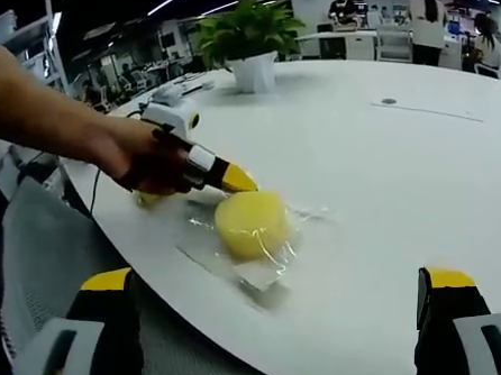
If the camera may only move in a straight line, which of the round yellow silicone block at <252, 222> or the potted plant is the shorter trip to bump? the round yellow silicone block
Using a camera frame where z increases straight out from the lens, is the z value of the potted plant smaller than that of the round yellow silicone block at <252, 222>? no
